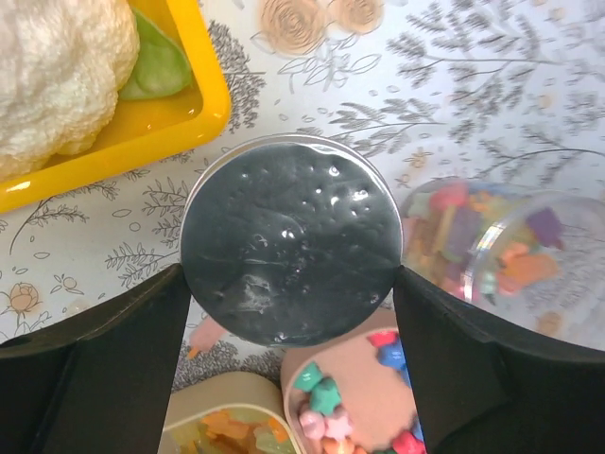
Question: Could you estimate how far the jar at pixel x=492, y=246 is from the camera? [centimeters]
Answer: In this image, the depth of the jar at pixel x=492, y=246 is roughly 16.8 cm.

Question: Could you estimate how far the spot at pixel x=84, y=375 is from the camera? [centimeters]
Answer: In this image, the depth of the spot at pixel x=84, y=375 is roughly 7.4 cm.

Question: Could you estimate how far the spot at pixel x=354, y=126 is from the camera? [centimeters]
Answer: In this image, the depth of the spot at pixel x=354, y=126 is roughly 23.6 cm.

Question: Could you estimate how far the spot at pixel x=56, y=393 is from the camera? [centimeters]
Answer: In this image, the depth of the spot at pixel x=56, y=393 is roughly 6.5 cm.

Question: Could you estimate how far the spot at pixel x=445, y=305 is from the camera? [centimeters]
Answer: In this image, the depth of the spot at pixel x=445, y=305 is roughly 10.2 cm.

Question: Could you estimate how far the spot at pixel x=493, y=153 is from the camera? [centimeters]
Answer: In this image, the depth of the spot at pixel x=493, y=153 is roughly 25.2 cm.

